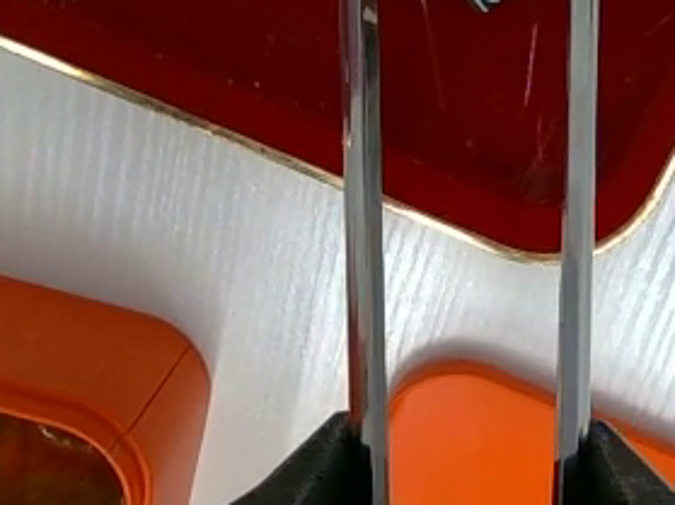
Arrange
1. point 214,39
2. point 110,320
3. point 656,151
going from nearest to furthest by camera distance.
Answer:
1. point 656,151
2. point 214,39
3. point 110,320

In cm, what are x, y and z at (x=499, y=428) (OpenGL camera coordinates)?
(4.6, -5.0, -26.3)

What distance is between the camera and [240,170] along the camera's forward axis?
253 millimetres

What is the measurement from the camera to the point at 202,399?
268 millimetres

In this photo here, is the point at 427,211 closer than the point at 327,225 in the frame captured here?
Yes

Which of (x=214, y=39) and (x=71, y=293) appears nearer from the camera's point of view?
(x=214, y=39)

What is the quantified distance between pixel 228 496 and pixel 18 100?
124 mm

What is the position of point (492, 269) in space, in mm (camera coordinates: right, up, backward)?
(42, -5, -251)

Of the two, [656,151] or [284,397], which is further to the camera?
[284,397]

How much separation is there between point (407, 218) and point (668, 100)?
0.239 feet

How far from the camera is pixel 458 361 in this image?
0.260m

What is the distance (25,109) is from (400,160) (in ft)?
0.315

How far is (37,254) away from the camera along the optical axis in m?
0.269

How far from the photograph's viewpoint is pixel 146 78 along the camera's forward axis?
235mm

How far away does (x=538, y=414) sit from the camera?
0.260 m

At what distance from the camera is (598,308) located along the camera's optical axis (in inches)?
9.84

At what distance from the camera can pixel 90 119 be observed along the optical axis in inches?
10.02

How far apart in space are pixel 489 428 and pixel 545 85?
0.097 metres

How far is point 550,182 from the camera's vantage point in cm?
24.0

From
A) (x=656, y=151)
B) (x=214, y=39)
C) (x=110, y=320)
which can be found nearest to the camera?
(x=656, y=151)

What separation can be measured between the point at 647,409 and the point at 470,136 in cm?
9.3

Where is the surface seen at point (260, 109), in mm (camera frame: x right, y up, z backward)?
(-18, 34, -240)

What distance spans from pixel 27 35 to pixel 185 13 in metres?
0.036
